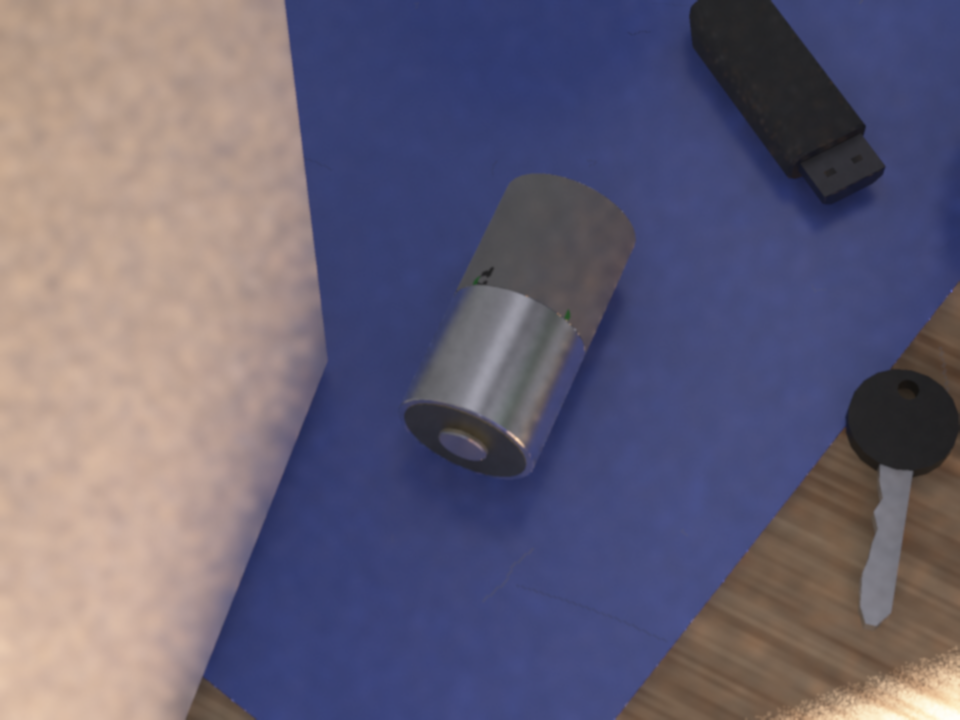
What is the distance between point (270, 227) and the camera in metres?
0.326

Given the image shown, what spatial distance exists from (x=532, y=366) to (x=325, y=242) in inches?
2.33

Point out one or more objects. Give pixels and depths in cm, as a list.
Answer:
- plug (785,96): 41.6 cm

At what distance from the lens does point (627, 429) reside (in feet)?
1.293

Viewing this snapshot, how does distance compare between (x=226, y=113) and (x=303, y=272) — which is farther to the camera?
(x=303, y=272)

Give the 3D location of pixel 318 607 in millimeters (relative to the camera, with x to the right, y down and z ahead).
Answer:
(-28, 43, 378)

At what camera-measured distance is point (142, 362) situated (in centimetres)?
28.0

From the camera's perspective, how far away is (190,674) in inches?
14.17

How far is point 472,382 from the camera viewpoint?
0.369 metres

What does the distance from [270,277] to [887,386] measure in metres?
0.124

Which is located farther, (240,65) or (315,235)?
(315,235)

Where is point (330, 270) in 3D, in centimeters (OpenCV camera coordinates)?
(-2.8, -1.7, 40.8)

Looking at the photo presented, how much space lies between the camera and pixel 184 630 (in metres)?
0.346

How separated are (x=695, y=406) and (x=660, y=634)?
4.5cm

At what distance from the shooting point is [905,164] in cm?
42.0

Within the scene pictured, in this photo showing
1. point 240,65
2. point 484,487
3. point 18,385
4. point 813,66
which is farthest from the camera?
point 813,66

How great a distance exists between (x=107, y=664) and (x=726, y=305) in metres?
0.151

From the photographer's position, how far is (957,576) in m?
0.383
